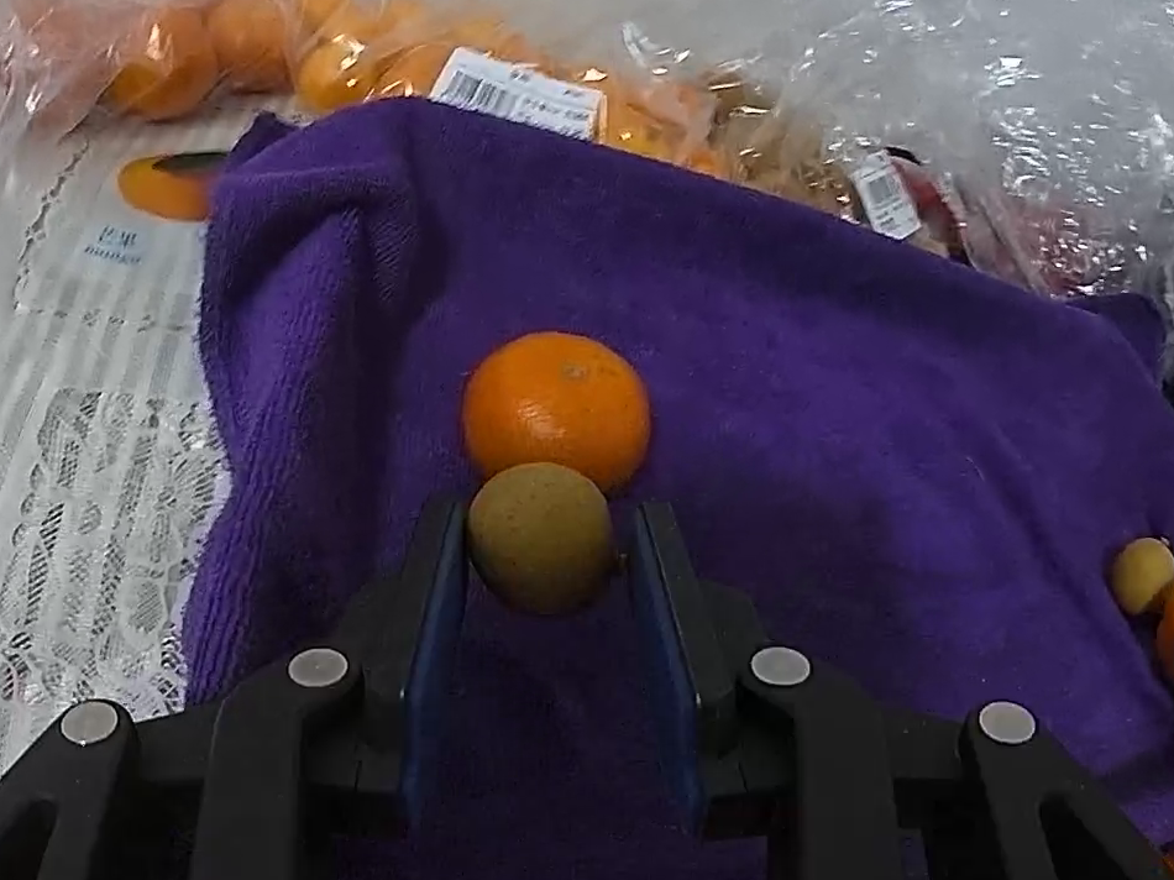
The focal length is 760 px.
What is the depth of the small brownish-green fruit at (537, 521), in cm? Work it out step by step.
Actual span ≈ 2.5 cm
Endpoints: (521, 465), (564, 612)
Span in pixels = √((564 − 521)² + (612 − 465)²) = 153 px
Distance = focal length × actual span ÷ span in pixels = 760 × 2.5 ÷ 153 = 12.4 cm
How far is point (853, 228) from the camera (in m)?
0.250
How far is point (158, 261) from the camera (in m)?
0.189
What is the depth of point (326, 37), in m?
0.255
